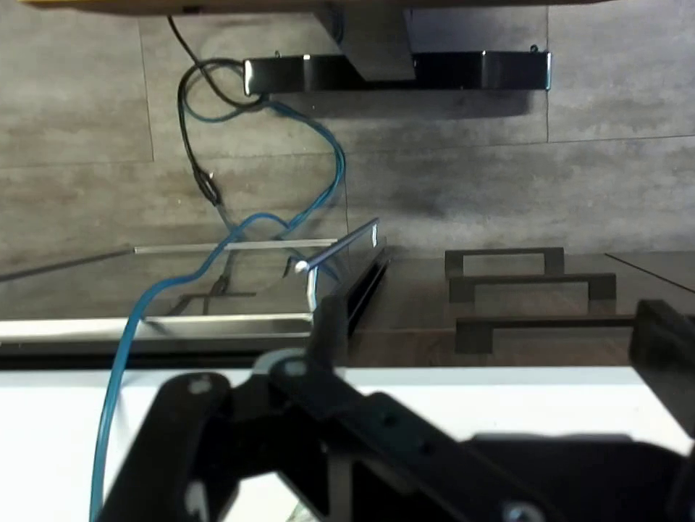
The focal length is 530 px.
pixel (405, 487)/pixel (11, 183) closer to camera: Pixel (405, 487).
pixel (513, 128) / pixel (210, 400) distance: 1.190 metres.
depth reading for pixel (513, 128): 1.177 metres.
sensor-to-pixel (655, 338) distance: 0.141 metres.
pixel (210, 400) vs pixel (217, 238) farther: Pixel (217, 238).
pixel (655, 338) ↔ pixel (11, 183) distance: 1.547 metres.
